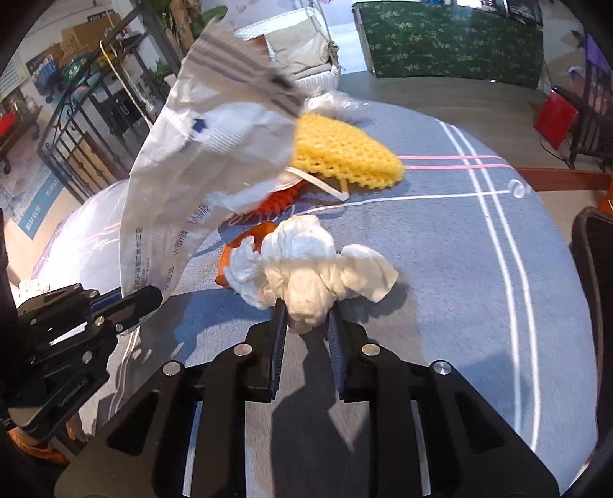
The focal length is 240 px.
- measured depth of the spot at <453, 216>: 143 millimetres.
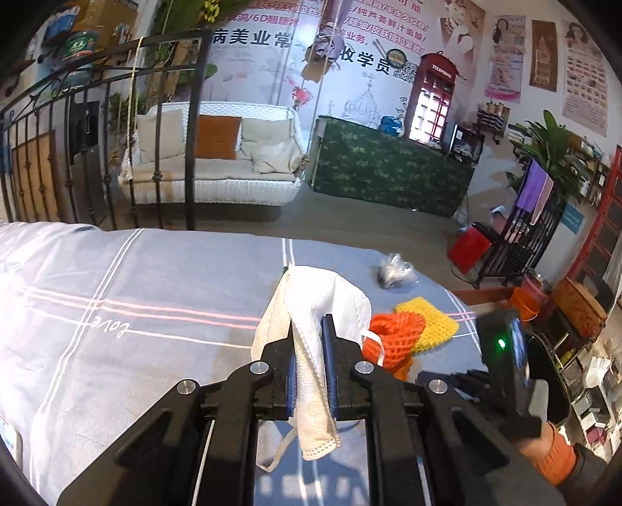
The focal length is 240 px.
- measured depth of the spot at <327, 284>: 128 millimetres.
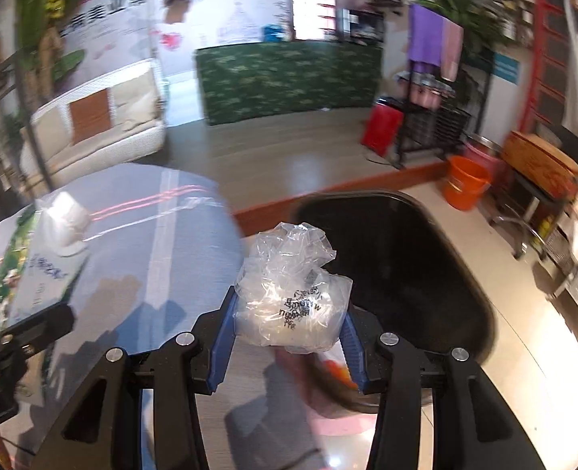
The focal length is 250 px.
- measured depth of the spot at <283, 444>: 109 millimetres.
